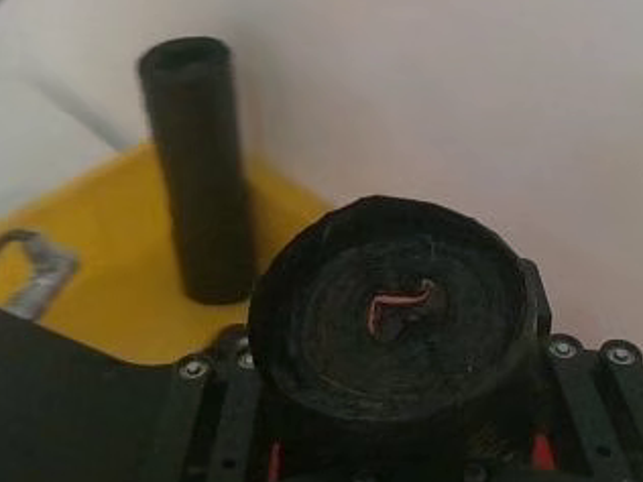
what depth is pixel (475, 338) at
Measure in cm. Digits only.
12.3
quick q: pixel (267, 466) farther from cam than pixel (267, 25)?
No.
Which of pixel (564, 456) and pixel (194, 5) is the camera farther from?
pixel (194, 5)
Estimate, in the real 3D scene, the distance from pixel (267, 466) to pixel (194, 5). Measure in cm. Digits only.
35.8
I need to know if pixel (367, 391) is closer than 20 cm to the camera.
Yes.
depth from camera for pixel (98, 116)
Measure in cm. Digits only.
62.7
